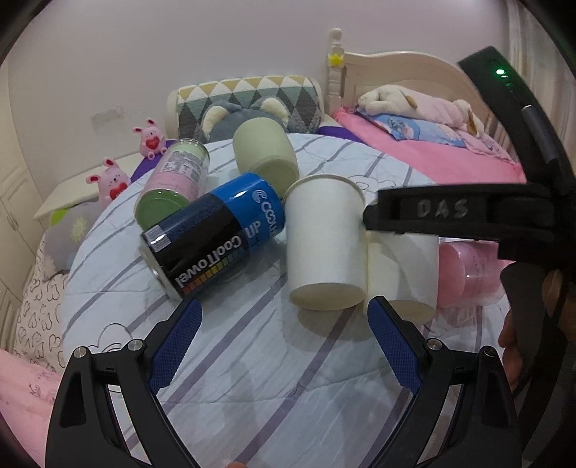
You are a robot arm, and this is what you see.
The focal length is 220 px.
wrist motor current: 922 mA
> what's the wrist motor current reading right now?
the wrist motor current reads 922 mA.
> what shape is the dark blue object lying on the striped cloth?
a cylinder
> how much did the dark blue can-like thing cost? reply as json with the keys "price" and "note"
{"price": null, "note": "can't tell the price from a photo"}
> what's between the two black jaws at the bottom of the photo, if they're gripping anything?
nothing, they look empty
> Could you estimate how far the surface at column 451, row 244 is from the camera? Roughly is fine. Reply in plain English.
Judging by eye, the surface at column 451, row 244 is 138 millimeters from the camera.
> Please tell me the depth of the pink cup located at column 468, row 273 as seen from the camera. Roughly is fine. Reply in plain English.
The pink cup located at column 468, row 273 lies at roughly 129 millimeters from the camera.
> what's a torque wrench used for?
it's used to tighten bolts or nuts to a specific torque.
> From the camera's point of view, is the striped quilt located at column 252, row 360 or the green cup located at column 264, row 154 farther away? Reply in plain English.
In this photo, of the green cup located at column 264, row 154 and the striped quilt located at column 252, row 360, the more distant one is the green cup.
